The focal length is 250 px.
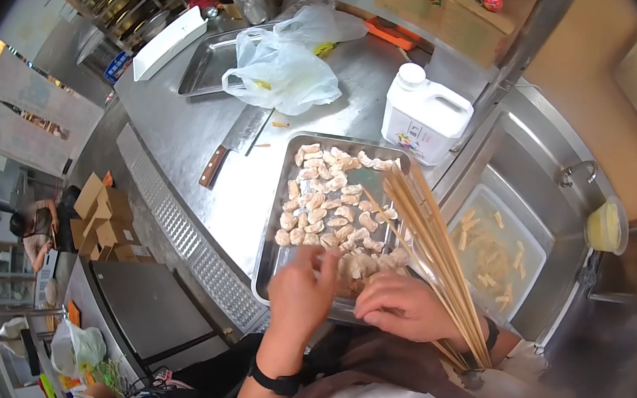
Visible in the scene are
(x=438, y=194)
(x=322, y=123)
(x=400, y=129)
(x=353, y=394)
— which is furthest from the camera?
(x=322, y=123)

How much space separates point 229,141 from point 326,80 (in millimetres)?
306

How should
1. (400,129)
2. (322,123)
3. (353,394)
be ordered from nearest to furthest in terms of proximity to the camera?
(353,394)
(400,129)
(322,123)

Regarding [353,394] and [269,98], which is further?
[269,98]

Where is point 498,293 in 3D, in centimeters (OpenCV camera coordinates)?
(56.7, 28.9, 58.3)

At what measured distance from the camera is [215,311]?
4.831 ft

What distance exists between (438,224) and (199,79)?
872 mm

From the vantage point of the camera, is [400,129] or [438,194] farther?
[438,194]

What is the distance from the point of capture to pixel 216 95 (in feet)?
2.300

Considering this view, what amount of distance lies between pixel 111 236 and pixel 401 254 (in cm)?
197.9

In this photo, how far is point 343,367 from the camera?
0.960 feet

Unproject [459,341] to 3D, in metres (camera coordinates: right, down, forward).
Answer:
(0.177, 0.178, 0.237)

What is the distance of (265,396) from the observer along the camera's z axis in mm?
240

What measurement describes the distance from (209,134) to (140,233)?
165.3cm

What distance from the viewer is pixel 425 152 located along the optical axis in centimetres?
48.3

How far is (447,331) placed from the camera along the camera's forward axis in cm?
22.9

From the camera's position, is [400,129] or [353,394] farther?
[400,129]

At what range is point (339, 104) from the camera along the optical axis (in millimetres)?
639

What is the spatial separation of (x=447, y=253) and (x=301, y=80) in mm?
487

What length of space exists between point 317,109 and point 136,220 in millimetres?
2015

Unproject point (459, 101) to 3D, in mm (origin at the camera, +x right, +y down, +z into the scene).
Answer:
(227, -164, 336)

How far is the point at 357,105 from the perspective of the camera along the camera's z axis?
0.609 metres

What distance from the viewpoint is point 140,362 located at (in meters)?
0.651
